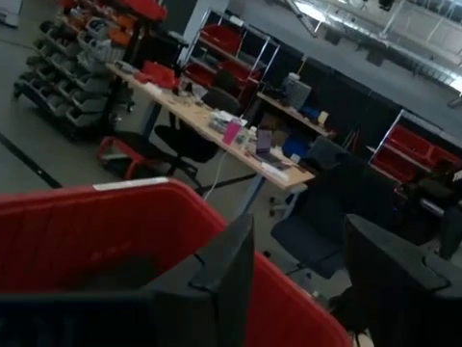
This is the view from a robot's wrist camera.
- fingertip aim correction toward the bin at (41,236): 32 cm to the left, then 16 cm down
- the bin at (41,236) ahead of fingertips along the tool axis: 26 cm
